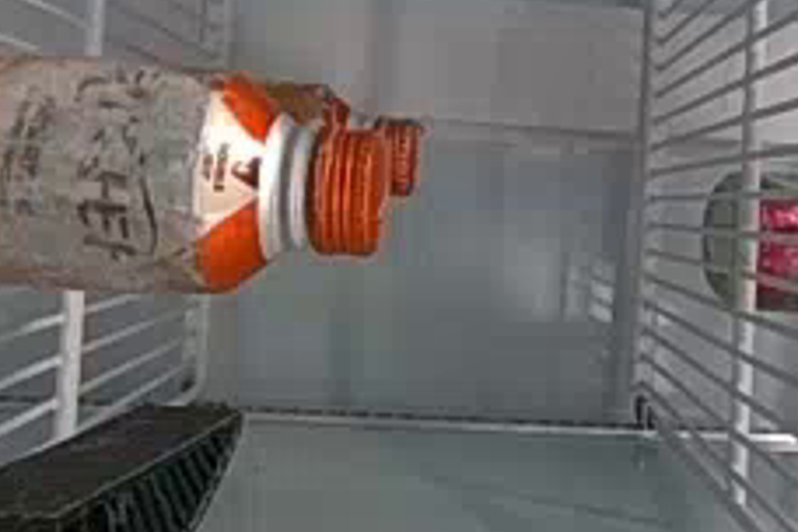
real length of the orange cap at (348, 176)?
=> ~3.6 cm
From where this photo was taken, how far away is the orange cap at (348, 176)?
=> ~21.7 cm
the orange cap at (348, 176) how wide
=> ~2.2 cm
